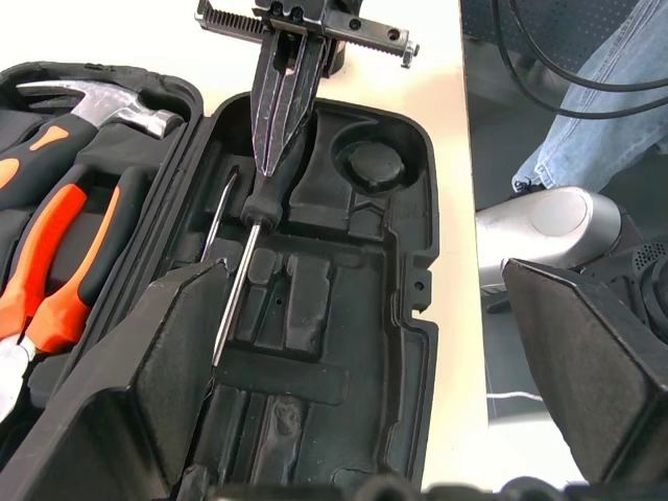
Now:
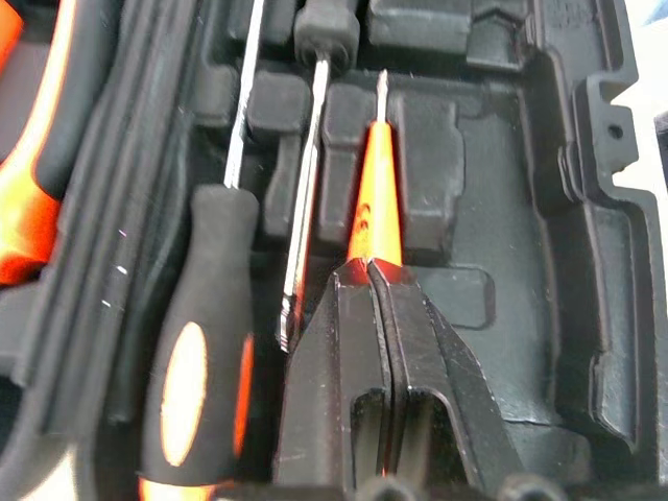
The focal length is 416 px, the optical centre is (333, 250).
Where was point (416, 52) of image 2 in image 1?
[317, 227]
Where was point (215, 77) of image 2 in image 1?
[190, 239]
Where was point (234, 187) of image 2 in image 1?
hidden
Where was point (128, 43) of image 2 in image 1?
[143, 219]
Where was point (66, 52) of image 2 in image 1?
[108, 225]
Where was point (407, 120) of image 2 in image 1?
[298, 271]
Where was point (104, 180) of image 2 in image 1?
[116, 297]
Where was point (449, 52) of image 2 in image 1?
[336, 229]
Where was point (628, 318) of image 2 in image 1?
[414, 401]
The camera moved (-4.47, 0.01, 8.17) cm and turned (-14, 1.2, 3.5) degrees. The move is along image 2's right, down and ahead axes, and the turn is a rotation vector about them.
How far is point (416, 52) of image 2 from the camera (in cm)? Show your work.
Same point in image 1: (317, 227)
Lens distortion: small
Without the rotation = (317, 227) rotated by (14, -1.2, -3.5) degrees = (303, 123)
Parallax in x = 303 - 416 = -113 px
Pixels from centre = 303 - 333 = -30 px
Depth = (focal length × move right - pixels from centre × move ahead) / parallax = (416 × (-4.47) - (-30) × 8.17) / (-113) = (-1859.52 - (-245.1)) / (-113) = -1614.42 / (-113) = 14.3 cm
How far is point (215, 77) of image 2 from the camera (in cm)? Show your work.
Same point in image 1: (190, 239)
Lens distortion: small
Without the rotation = (190, 239) rotated by (14, -1.2, -3.5) degrees = (171, 144)
Parallax in y = 144 - 77 = 67 px
Pixels from centre = 144 - 250 = -106 px
Depth = (focal length × move down - pixels from centre × move ahead) / parallax = (416 × 0.01 - (-106) × 8.17) / 67 = (4.16 - (-866.02)) / 67 = 870.18 / 67 = 13.0 cm
